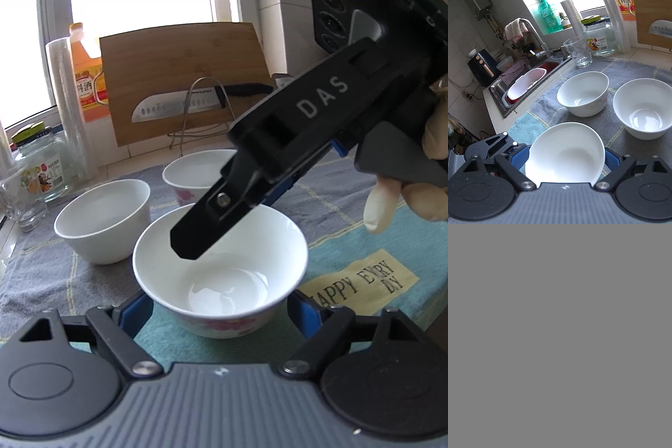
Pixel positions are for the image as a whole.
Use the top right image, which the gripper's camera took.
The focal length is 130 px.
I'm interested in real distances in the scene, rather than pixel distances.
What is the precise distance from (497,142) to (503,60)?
39.61 inches

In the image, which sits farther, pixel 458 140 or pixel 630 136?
pixel 458 140

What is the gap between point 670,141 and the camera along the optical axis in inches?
5.62

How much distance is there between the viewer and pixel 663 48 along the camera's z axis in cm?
28.9

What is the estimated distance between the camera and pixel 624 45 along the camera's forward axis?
363 mm

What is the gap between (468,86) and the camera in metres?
1.470

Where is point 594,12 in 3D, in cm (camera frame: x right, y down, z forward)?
(16.8, -51.1, 48.6)

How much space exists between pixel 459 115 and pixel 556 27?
177.6cm

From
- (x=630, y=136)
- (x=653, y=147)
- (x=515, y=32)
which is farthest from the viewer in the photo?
(x=515, y=32)

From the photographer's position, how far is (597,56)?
1.410 ft

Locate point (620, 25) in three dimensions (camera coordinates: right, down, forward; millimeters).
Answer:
(194, -286, 316)

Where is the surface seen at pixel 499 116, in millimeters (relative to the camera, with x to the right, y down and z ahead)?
(-240, 15, 469)

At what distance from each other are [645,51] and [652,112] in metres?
0.289

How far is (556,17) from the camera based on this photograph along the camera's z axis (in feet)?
2.005

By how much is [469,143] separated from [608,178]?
2082mm

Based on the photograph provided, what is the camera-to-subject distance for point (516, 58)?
108.4cm

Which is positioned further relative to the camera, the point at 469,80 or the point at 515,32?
the point at 469,80

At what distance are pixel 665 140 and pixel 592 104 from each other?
0.468 ft

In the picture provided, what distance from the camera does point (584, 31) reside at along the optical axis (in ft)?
1.299

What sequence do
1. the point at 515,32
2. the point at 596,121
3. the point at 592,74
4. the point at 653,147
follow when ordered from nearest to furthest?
the point at 653,147
the point at 596,121
the point at 592,74
the point at 515,32

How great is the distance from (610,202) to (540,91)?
0.415 m

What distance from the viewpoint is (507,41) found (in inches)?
42.38

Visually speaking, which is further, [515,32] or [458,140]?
[458,140]
